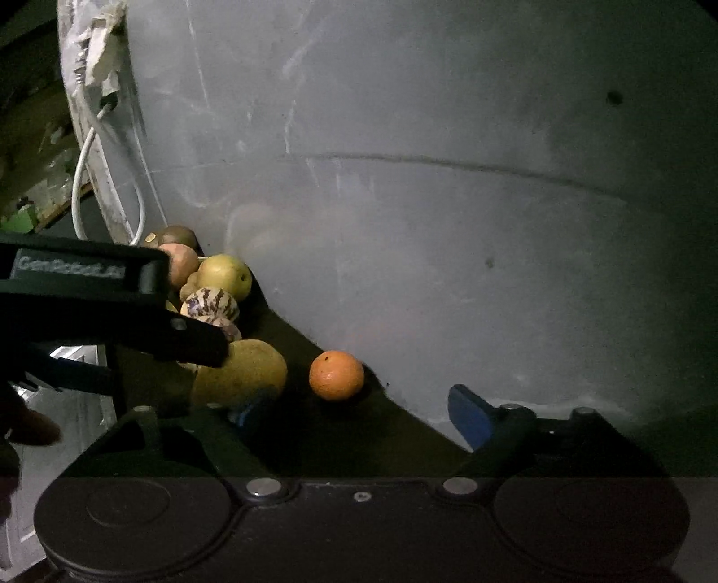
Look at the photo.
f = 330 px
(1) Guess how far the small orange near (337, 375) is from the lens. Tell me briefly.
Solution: Somewhere near 19.0 cm.
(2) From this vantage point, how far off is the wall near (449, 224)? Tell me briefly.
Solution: Around 11.0 cm.
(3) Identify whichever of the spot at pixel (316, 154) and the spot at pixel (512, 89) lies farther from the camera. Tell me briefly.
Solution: The more distant is the spot at pixel (316, 154).
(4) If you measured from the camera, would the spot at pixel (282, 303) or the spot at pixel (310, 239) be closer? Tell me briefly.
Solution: The spot at pixel (310, 239) is nearer.
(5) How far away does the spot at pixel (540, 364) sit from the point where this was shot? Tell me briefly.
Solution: Close to 10.7 cm.
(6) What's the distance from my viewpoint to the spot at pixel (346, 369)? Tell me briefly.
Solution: I'd estimate 19.2 cm.
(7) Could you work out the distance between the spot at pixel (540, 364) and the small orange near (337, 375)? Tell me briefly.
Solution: About 11.5 cm apart.
